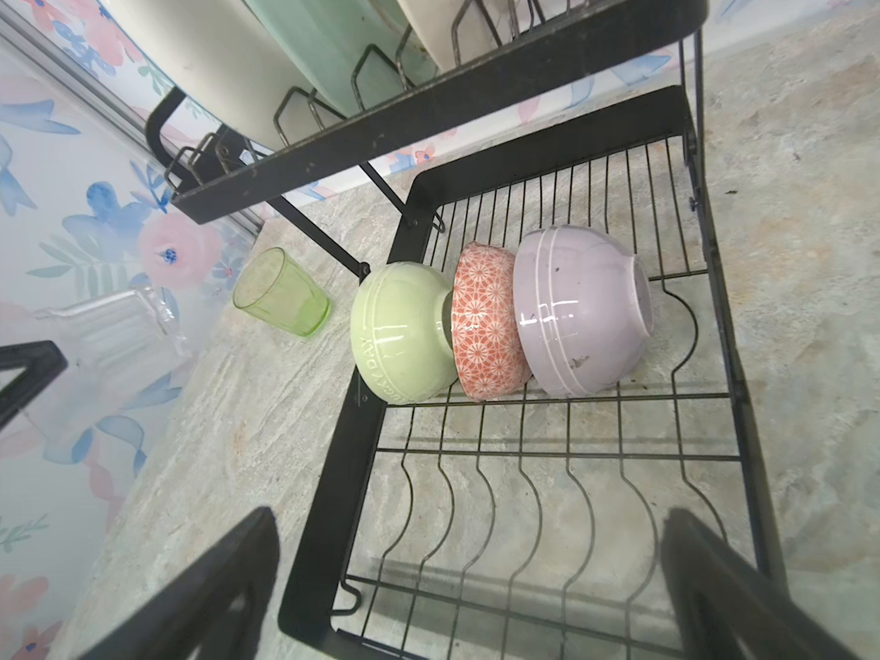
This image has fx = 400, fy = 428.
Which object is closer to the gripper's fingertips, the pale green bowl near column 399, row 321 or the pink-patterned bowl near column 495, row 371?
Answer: The pink-patterned bowl.
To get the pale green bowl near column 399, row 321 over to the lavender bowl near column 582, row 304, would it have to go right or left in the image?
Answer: Right.
